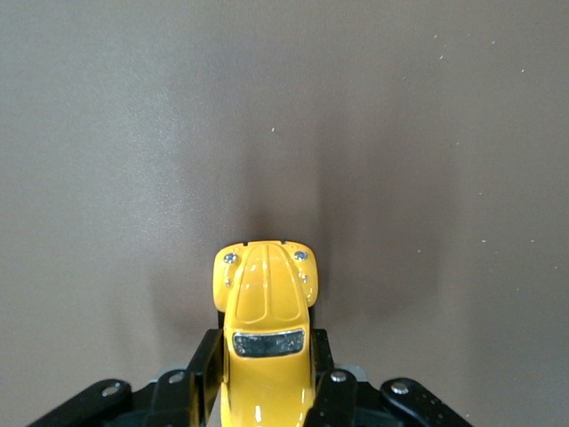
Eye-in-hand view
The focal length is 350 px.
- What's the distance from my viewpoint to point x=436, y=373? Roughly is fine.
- Around 7 in.
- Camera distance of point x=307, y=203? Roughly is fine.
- Around 6 in.
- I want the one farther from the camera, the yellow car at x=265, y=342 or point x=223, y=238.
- Point x=223, y=238.
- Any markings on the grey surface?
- It is mostly plain, with a few tiny white specks scattered on it.
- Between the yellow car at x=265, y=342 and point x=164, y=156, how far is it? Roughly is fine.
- Around 4 in.
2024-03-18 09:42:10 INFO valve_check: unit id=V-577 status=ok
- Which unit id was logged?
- The logged unit id is V-577.
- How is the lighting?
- The lighting is soft and uneven, with a brighter sheen on the left and blurry shadows near the middle.
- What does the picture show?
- A yellow toy car is held between two black gripper fingers above a plain grey surface.
